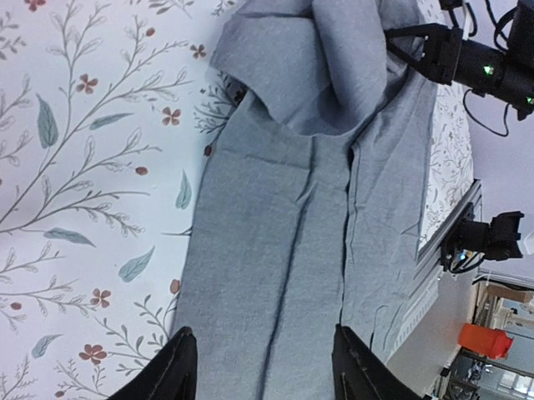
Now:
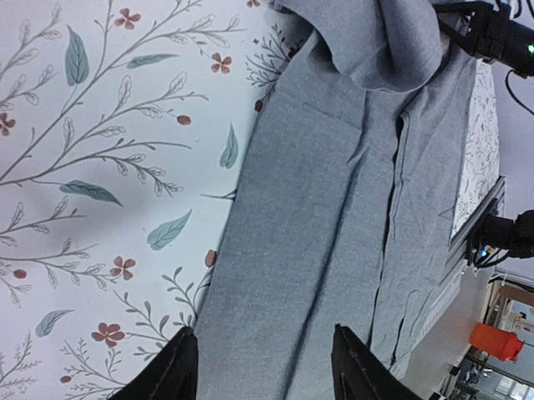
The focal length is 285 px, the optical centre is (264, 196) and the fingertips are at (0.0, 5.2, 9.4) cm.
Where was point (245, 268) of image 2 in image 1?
[205, 304]
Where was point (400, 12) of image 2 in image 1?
[338, 53]
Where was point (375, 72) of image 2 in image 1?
[317, 115]
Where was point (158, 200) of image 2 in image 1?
[125, 240]
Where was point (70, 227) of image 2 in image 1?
[54, 266]
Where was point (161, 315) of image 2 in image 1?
[137, 336]
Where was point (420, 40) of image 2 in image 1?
[356, 80]
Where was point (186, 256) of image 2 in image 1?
[153, 285]
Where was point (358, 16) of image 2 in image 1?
[296, 62]
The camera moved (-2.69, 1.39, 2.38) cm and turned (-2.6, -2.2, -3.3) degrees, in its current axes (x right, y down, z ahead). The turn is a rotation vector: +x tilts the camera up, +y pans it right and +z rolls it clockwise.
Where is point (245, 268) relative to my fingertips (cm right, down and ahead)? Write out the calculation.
Match in image 1: (205, 304)
Lens distortion: too large to triangulate
Depth ≈ 18.5 cm
Right of the camera = (x - centre x) × depth / focal length = (245 - 264) × 18.5 / 285 = -1.2 cm
Down from the camera = (y - centre y) × depth / focal length = (268 - 196) × 18.5 / 285 = 4.7 cm
Offset = (right, down, depth) - fingertips = (-1.2, 4.7, 18.5) - (0.0, 5.2, 9.4) = (-1.2, -0.5, 9.1) cm
Between the fingers? no
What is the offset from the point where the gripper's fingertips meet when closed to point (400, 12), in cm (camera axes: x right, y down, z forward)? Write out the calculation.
Match in image 1: (338, 53)
Lens distortion: too large to triangulate
Depth ≈ 16.7 cm
Right of the camera ≈ 10.2 cm
Down from the camera ≈ -13.8 cm
Offset = (right, down, depth) - fingertips = (10.2, -13.8, 16.7) - (0.0, 5.2, 9.4) = (10.2, -19.0, 7.3) cm
Between the fingers? no
